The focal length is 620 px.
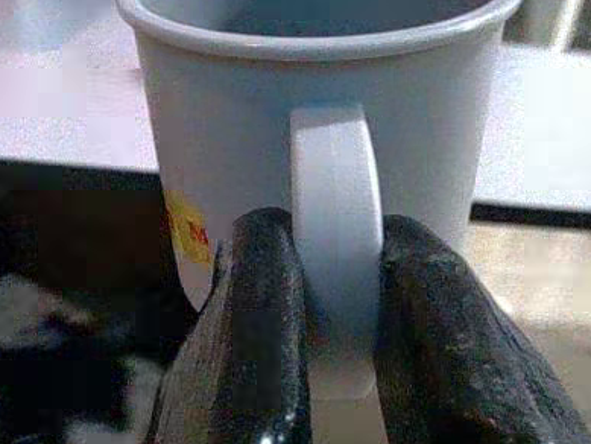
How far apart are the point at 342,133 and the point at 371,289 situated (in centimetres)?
2.4

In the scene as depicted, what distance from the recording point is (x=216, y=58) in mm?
101

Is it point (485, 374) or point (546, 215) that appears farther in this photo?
point (546, 215)

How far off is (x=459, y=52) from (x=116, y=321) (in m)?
0.870

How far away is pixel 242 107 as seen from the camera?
0.342 feet

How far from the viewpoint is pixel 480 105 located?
0.400ft

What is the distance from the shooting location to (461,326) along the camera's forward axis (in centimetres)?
6.6

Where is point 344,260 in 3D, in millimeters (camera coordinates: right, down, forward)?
(6, 5, 83)

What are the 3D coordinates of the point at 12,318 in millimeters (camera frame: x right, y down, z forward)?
(-401, 136, 868)

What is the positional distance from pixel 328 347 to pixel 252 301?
20 millimetres

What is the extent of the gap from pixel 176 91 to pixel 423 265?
6.1cm

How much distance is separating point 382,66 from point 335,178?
0.023m

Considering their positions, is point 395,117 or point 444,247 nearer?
point 444,247

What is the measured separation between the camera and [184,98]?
0.370 ft

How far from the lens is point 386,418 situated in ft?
0.255

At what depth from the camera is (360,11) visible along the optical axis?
159 mm

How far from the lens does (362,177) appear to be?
3.42 inches

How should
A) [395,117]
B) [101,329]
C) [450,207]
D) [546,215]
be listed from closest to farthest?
[395,117], [450,207], [546,215], [101,329]

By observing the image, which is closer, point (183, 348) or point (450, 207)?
point (183, 348)

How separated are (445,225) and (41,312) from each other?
2.817ft

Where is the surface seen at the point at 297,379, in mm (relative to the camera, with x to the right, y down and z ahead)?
(0, 15, 62)

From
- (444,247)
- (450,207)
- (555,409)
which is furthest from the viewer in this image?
(450,207)

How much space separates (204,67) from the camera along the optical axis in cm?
10.4
